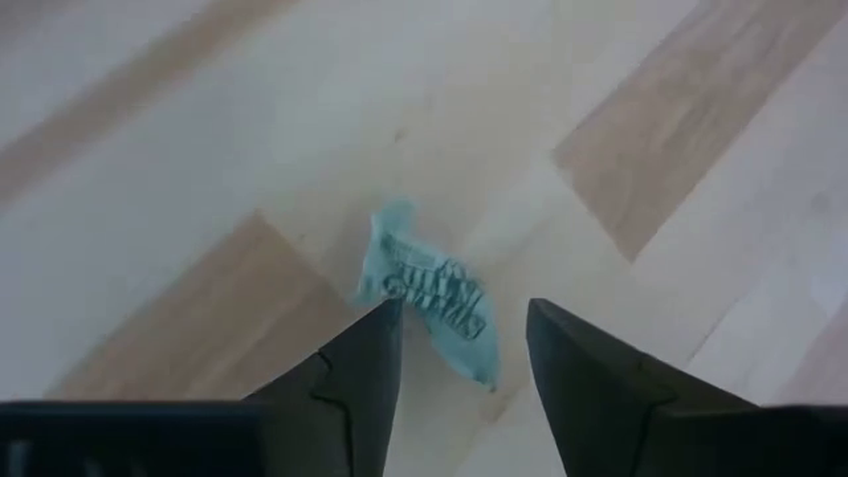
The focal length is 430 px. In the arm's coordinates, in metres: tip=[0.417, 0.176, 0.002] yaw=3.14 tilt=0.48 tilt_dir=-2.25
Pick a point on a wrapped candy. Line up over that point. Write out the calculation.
Wrapped candy: at (427, 294)
Going straight down, the gripper lands at: (461, 312)
Gap right in the image ≈ -0.009 m
Gap up in the image ≈ 0.005 m
Image right, in the arm's axes = (cos(yaw), sin(yaw)) = (cos(3.14), sin(3.14)) = (-1.000, 0.002)
Image up, in the arm's axes = (-sin(yaw), cos(yaw)) = (-0.002, -1.000)
Move = gap right × image right + gap up × image up = -0.009 × (-1.000, 0.002) + 0.005 × (-0.002, -1.000) = (0.009, -0.005) m
Goal = tip + move = (0.417, 0.176) + (0.009, -0.005) = (0.426, 0.171) m
Distance to move = √(0.009² + (-0.005)²) = 0.010 m
Lined up to begin with (within 0.02 m)? 0.010 < 0.02, so yes
